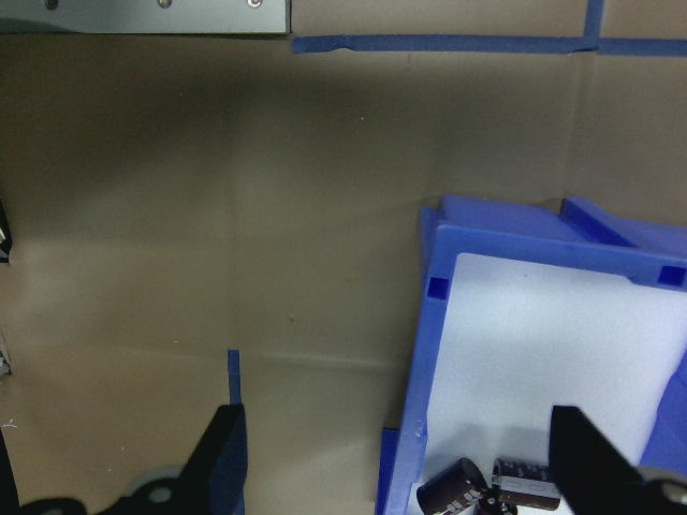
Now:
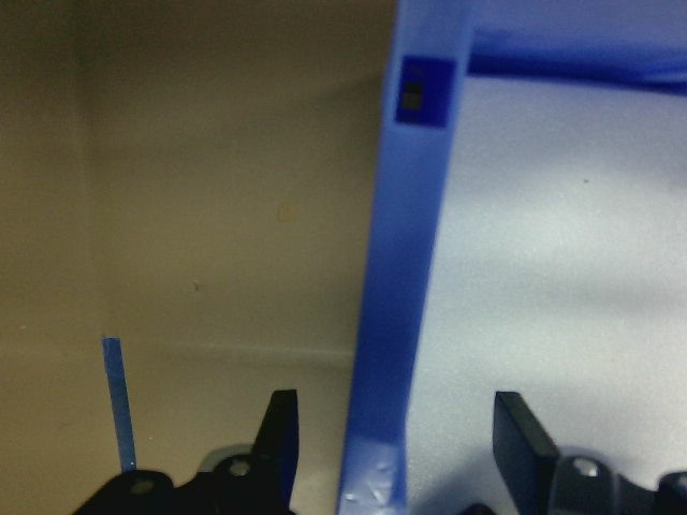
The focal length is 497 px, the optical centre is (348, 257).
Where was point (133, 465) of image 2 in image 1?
[243, 432]
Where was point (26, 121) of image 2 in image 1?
[191, 219]
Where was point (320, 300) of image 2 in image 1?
[369, 331]
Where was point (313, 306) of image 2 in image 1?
[364, 334]
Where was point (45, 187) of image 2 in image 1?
[200, 257]
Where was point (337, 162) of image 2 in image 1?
[383, 250]
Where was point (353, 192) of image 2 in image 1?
[392, 267]
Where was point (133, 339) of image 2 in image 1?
[248, 351]
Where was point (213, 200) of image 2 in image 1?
[305, 269]
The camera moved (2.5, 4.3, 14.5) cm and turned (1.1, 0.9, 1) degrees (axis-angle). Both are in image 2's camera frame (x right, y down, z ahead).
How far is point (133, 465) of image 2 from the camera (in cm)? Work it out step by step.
In image 1: (243, 432)
Lens distortion: small
With the camera's turn undone = (243, 432) rotated by (-1.1, -0.9, -1) degrees = (237, 445)
Disparity in x = 237 − 133 = 104 px
Pixels from centre = 237 − 348 = -111 px
Depth = (focal length × move right − pixels from centre × move ahead) / disparity = (497 × 2.5 − (-111) × 14.5) / 104 = (1242.5 − (-1609.5)) / 104 = 2852 / 104 = 27.4 cm
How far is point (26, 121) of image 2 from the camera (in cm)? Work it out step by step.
In image 1: (191, 219)
Lens distortion: small
With the camera's turn undone = (191, 219) rotated by (-1.1, -0.9, -1) degrees = (182, 231)
Disparity in x = 182 − 26 = 156 px
Pixels from centre = 182 − 348 = -166 px
Depth = (focal length × move right − pixels from centre × move ahead) / disparity = (497 × 2.5 − (-166) × 14.5) / 156 = (1242.5 − (-2407)) / 156 = 3649.5 / 156 = 23.4 cm
